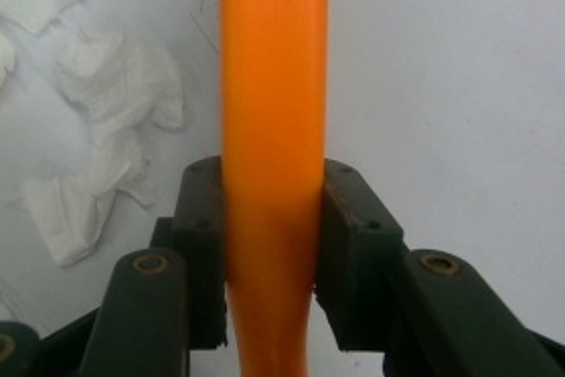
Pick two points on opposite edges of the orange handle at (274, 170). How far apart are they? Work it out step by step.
Physical size ~ 2.0 cm
Edges: (223, 170), (323, 170)
Apparent size = 323 - 223 = 100 px
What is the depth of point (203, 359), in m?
0.16
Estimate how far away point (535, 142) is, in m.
0.18
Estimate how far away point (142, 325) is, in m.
0.06
